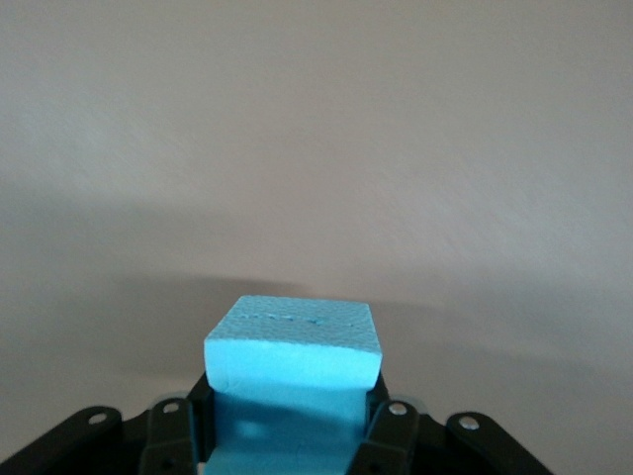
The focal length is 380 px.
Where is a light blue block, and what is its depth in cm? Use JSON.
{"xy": [293, 363], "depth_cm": 12.2}
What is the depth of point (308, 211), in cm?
25.0
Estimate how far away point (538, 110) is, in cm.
25.4
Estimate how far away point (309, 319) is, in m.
0.15
